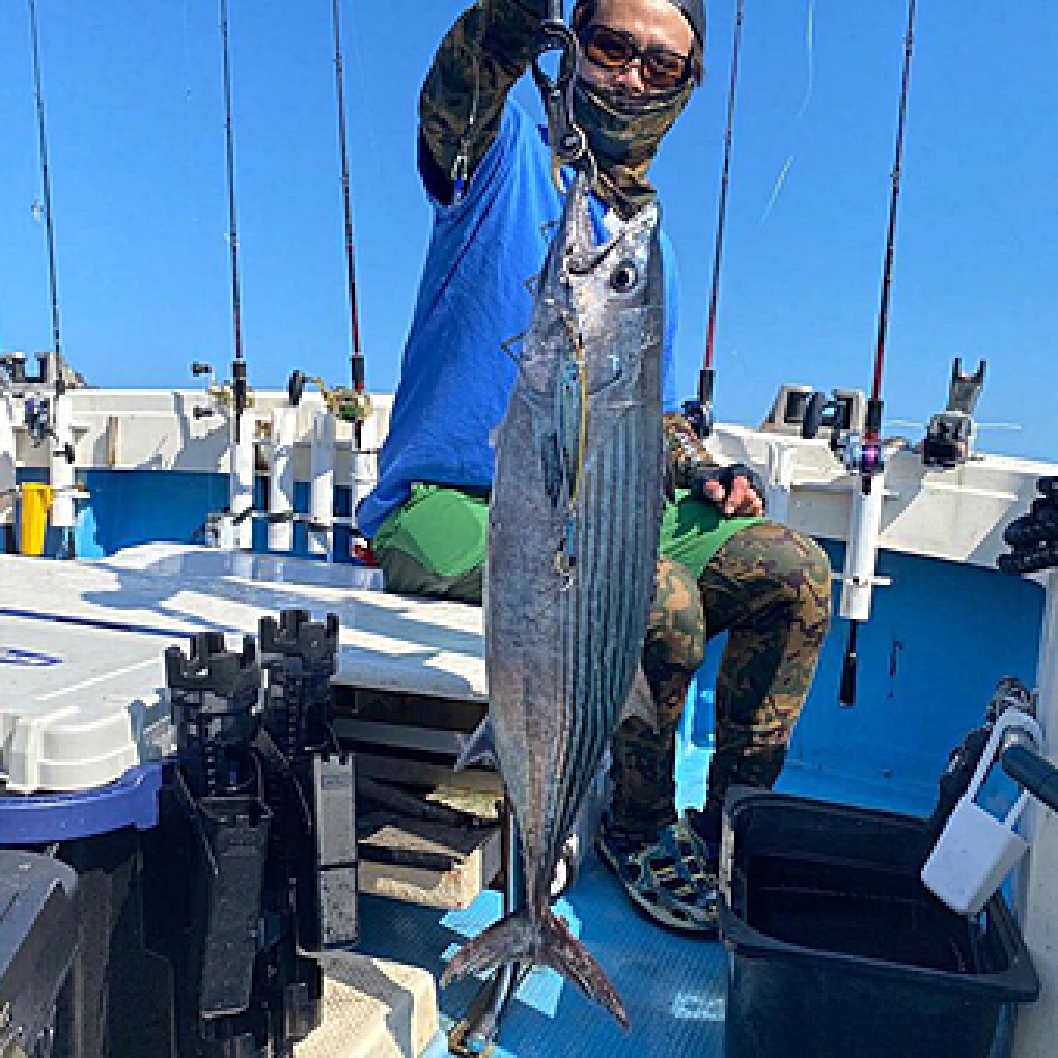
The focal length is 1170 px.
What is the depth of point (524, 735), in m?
1.10
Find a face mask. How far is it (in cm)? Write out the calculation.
Pixel: (627, 122)
Endpoints: (577, 122), (679, 113)
Apparent size = sqrt((679 - 577)^2 + (122 - 113)^2) = 102 px
True size ≈ 13.4 cm
Depth = focal length * true size / apparent size = 1170 * 13.4 / 102 = 153.7 cm
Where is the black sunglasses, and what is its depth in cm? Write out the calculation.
Pixel: (627, 51)
Endpoints: (580, 35), (689, 76)
Apparent size = sqrt((689 - 580)^2 + (76 - 35)^2) = 116 px
True size ≈ 14.4 cm
Depth = focal length * true size / apparent size = 1170 * 14.4 / 116 = 145.2 cm
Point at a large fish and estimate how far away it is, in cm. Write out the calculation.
Pixel: (571, 558)
Endpoints: (533, 963), (583, 178)
Apparent size = sqrt((583 - 533)^2 + (963 - 178)^2) = 787 px
True size ≈ 72.1 cm
Depth = focal length * true size / apparent size = 1170 * 72.1 / 787 = 107.2 cm
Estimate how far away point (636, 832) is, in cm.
161.3
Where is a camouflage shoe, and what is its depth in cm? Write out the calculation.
Pixel: (667, 875)
Endpoints: (602, 829), (717, 919)
Apparent size = sqrt((717 - 602)^2 + (919 - 829)^2) = 146 px
True size ≈ 19.4 cm
Depth = focal length * true size / apparent size = 1170 * 19.4 / 146 = 155.5 cm
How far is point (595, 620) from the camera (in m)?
1.08
